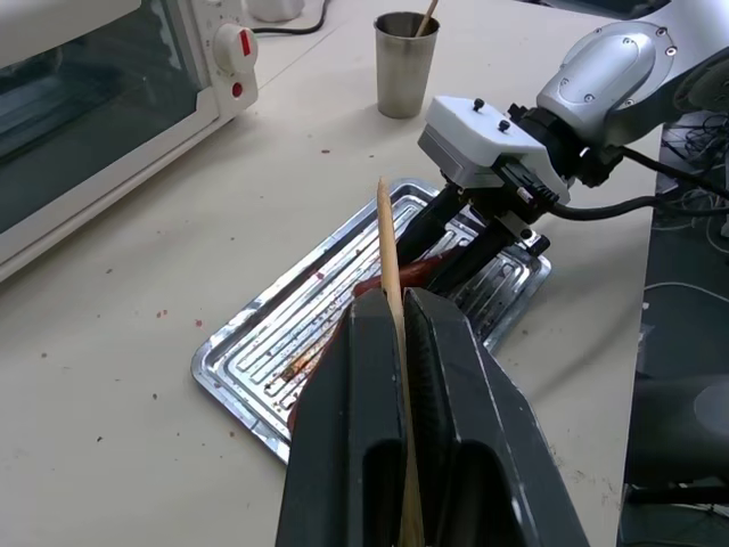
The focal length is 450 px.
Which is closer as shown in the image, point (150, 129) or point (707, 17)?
point (707, 17)

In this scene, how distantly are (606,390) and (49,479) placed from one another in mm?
322

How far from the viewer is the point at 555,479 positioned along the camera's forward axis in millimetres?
58

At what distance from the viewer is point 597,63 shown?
0.247 metres

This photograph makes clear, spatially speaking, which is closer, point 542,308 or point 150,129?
point 542,308

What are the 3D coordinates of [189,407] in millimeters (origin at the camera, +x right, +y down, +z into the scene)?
(-104, 78, 267)

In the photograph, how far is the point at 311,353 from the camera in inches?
11.29

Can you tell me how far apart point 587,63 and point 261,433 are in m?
0.278

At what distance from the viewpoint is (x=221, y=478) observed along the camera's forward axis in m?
0.239

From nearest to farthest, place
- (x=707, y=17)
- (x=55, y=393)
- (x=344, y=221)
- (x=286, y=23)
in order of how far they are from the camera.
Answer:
1. (x=707, y=17)
2. (x=55, y=393)
3. (x=344, y=221)
4. (x=286, y=23)

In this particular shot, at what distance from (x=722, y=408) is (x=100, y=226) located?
56.5 centimetres

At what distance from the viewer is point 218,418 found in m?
0.261

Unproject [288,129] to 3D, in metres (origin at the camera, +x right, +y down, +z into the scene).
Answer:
(-0.079, -0.154, 0.466)

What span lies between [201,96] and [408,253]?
0.819ft

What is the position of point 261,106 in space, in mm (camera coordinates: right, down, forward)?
(-115, -191, 497)

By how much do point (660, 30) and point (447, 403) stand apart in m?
0.279

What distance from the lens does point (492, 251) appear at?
0.282 m

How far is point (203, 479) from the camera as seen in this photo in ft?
0.783

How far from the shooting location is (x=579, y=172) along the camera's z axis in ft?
0.916

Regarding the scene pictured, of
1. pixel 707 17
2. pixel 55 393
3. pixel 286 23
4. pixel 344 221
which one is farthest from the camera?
pixel 286 23

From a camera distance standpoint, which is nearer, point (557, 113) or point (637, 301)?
point (557, 113)

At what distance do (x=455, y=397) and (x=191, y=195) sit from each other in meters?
0.383

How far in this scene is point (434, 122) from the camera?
238mm
